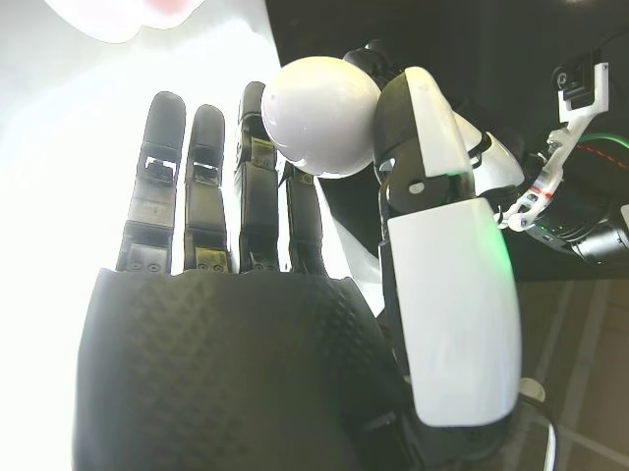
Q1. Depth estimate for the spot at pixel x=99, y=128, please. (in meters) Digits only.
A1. 0.283

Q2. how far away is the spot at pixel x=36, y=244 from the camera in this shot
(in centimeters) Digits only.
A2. 27.4

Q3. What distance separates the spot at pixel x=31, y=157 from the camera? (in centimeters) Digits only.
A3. 25.5

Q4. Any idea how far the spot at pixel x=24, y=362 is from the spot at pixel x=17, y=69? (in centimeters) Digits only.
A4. 26.7

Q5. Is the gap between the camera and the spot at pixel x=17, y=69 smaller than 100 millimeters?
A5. No

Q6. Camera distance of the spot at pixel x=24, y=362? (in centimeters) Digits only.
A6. 29.1

